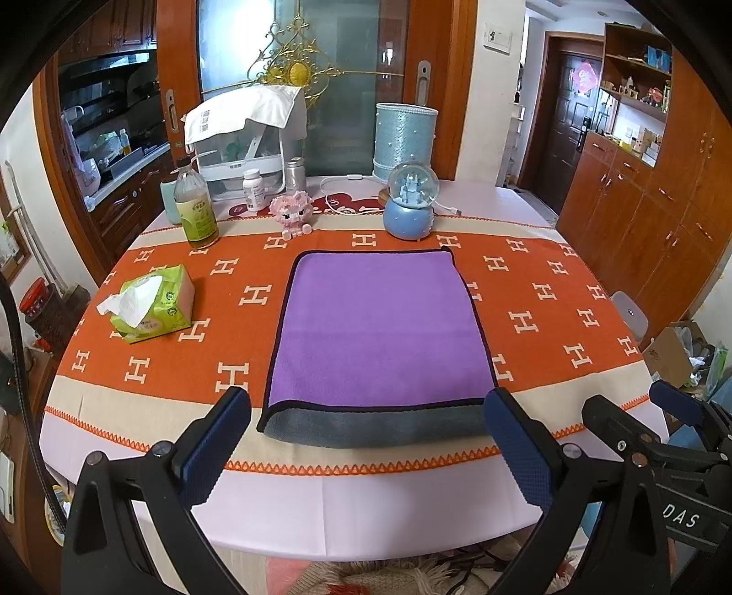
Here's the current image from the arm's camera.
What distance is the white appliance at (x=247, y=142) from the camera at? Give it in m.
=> 0.573 m
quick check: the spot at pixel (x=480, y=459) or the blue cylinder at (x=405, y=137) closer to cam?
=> The spot at pixel (x=480, y=459)
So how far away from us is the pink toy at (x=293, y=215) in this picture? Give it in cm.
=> 51.0 cm
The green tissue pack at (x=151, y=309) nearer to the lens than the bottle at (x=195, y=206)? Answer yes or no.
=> Yes
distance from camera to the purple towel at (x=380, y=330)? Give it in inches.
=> 15.2 in
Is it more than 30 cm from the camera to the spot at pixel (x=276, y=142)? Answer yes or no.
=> Yes
